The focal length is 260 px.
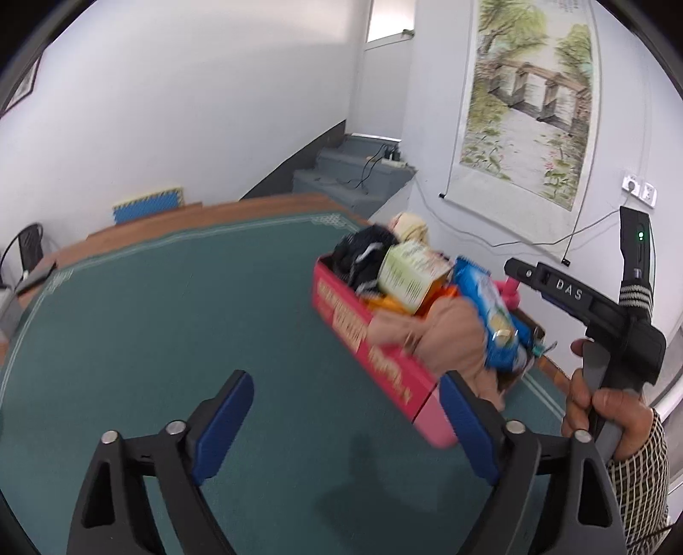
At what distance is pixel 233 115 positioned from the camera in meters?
1.436

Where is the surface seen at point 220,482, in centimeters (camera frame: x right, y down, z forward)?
(-9.4, 13.6, 14.7)

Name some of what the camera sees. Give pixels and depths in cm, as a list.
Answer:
- red box (376, 354): 23.4 cm
- blue snack bag (491, 312): 18.6 cm
- green table mat (171, 325): 27.0 cm
- green-white carton (410, 273): 22.5 cm

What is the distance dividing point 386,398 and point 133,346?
292 millimetres

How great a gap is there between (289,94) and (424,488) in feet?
7.445

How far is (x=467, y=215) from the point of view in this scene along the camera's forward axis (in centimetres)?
122.7

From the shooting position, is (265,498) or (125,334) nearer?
(265,498)

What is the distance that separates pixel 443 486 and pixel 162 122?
7.132ft

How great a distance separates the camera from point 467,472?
16.8cm

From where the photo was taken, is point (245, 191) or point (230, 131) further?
point (245, 191)

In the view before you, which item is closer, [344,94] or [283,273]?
[283,273]

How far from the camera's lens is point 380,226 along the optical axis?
25.9 cm

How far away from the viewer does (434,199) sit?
1.386m

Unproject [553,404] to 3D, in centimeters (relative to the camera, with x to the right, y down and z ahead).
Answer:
(24.8, 12.3, 22.0)

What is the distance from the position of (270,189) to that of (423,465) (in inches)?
86.67

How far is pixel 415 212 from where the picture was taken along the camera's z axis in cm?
155.4

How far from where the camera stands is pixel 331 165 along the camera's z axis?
187.5cm

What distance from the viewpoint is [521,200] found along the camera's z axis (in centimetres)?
94.1
